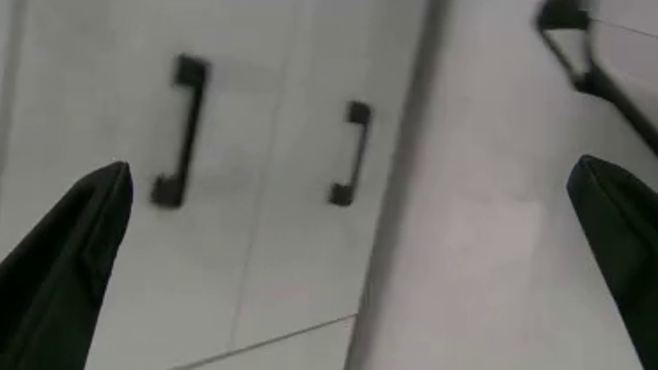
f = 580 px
Estimate depth: the surface at (323, 234). (in cm) Just the number.
Answer:
50.2
please estimate depth for the surface at (153, 121)
(in cm) Just the number.
Answer:
34.5
Camera distance of the surface at (279, 250), in cm? Just the number.
Answer:
46.0
Please determine how far apart the surface at (352, 199) and the surface at (323, 234) are. (in cm) Just the number.
Answer:
4.6
If I'm looking through this camera, how far away is the surface at (352, 199), in cm? Just the number.
Answer:
52.6
So how far away from us is the surface at (48, 121) in this picture, in cm? Just the number.
Answer:
29.7
What's the camera's distance to the surface at (252, 356), in cm? Just the number.
Answer:
46.0
Give me the depth of the surface at (497, 23). (in cm) Just the number.
Answer:
71.5
